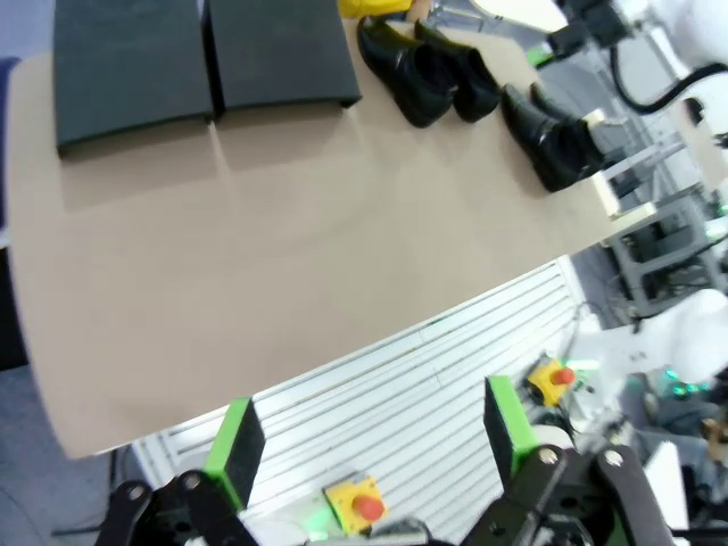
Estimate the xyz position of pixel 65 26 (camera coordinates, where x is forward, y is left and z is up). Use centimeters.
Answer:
(36.7, 40.0, 33.5)

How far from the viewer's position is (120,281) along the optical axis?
440mm

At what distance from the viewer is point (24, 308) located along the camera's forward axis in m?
0.38

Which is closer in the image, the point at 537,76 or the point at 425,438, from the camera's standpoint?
the point at 425,438

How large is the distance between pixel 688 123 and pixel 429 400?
2.41m

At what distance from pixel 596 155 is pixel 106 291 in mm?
946

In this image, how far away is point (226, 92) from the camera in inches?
19.35

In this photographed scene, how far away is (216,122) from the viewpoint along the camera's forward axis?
546mm

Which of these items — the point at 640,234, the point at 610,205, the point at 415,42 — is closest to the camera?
the point at 415,42

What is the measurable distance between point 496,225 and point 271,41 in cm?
49.7

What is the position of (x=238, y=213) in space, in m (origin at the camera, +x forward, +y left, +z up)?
(0.528, 0.170, 0.087)

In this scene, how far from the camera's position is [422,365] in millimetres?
752

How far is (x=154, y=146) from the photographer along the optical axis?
0.50m

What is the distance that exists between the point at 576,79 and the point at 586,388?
10.710ft

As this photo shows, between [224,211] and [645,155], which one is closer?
[224,211]

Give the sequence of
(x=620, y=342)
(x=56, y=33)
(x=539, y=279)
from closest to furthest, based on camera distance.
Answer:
1. (x=56, y=33)
2. (x=620, y=342)
3. (x=539, y=279)

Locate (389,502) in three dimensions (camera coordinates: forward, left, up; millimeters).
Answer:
(654, -41, -391)

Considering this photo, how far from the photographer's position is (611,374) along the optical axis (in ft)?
2.66

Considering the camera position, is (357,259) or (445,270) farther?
(445,270)

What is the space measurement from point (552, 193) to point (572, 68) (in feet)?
10.44

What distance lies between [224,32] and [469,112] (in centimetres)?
48.0

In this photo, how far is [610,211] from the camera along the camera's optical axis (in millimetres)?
1340

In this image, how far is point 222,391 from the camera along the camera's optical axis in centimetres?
46.2
